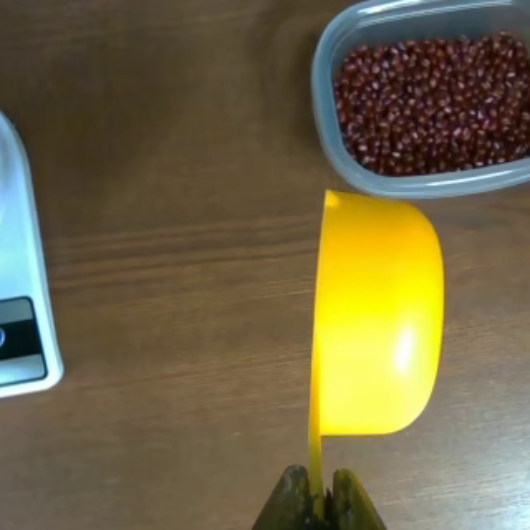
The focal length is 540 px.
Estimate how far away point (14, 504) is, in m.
0.36
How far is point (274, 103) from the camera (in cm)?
38.5
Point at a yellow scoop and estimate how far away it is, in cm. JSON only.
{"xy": [381, 284], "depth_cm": 10.9}
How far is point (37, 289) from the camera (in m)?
0.35
